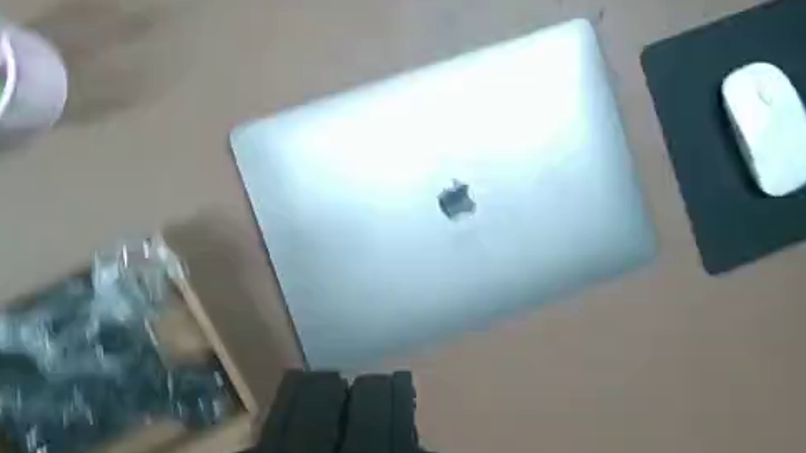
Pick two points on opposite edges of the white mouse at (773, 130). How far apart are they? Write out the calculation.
Actual span ≈ 11.3 cm
Edge pixels: (749, 65), (795, 190)
Span in the image = √((795 - 749)² + (190 - 65)²) = 133 px
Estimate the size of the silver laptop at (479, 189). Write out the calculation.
Actual span ≈ 30.5 cm
Edge pixels: (270, 256), (625, 143)
Span in the image = √((625 - 270)² + (256 - 143)²) = 373 px
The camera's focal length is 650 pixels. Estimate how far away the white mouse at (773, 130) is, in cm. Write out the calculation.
Depth = focal length · actual span / span in the image = 650 · 11.3 / 133 = 55.2 cm
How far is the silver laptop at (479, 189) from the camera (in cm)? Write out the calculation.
Depth = focal length · actual span / span in the image = 650 · 30.5 / 373 = 53.2 cm
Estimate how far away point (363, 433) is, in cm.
11.8
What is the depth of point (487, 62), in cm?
51.6
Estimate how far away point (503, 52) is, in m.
0.517
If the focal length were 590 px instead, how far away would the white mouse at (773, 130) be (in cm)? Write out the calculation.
Depth = focal length · actual span / span in the image = 590 · 11.3 / 133 = 50.1 cm
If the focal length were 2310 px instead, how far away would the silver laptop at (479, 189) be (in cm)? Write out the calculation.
Depth = focal length · actual span / span in the image = 2310 · 30.5 / 373 = 188.9 cm
